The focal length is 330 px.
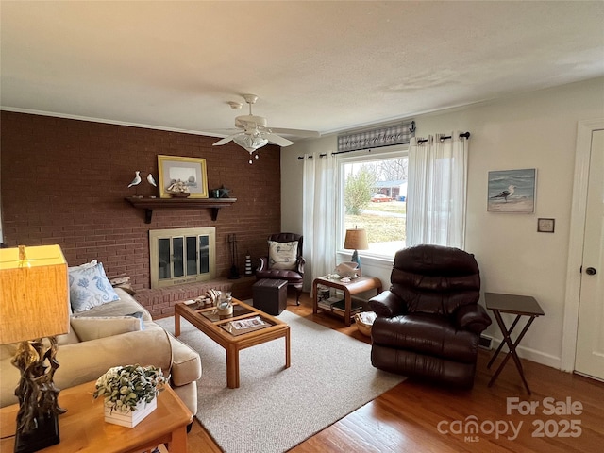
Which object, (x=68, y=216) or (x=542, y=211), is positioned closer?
(x=542, y=211)

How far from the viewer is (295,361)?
305cm

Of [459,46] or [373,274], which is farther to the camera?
[373,274]

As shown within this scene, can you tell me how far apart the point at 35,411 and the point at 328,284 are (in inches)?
127

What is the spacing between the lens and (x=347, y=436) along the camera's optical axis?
2.08 m

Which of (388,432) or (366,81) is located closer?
(388,432)

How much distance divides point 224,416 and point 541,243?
3020mm

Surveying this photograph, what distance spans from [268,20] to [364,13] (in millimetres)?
504

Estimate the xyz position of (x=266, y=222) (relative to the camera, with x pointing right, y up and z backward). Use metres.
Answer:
(-0.61, 0.07, -5.69)

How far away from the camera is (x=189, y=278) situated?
4.84 m

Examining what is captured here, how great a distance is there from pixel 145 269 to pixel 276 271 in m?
1.78

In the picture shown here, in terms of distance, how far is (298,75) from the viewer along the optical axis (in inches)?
101

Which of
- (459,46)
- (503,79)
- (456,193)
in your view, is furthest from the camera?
(456,193)

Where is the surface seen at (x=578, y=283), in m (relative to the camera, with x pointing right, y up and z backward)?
(2.34, -0.48, -2.77)

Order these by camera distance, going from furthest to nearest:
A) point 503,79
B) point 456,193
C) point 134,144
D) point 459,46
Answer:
point 134,144 → point 456,193 → point 503,79 → point 459,46

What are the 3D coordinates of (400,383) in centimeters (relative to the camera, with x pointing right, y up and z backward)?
(80, -128, -267)

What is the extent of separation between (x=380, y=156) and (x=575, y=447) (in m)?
3.27

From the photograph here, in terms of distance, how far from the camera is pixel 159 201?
169 inches

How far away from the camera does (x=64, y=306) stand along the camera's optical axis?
3.65 ft

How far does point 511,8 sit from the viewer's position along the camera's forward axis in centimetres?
163

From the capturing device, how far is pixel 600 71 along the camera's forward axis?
8.07ft

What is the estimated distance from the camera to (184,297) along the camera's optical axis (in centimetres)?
445

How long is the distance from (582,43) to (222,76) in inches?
94.9
